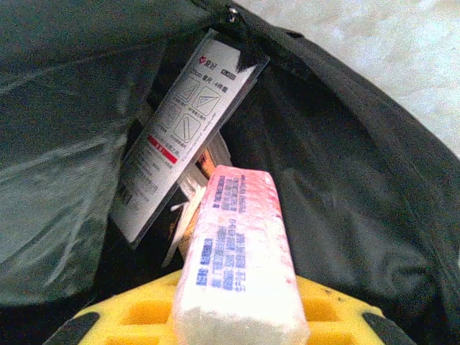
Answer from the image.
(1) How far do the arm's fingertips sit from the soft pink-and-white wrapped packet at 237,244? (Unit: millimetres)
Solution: 26
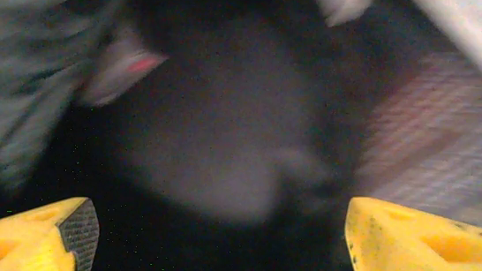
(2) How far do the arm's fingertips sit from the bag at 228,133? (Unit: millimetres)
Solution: 201
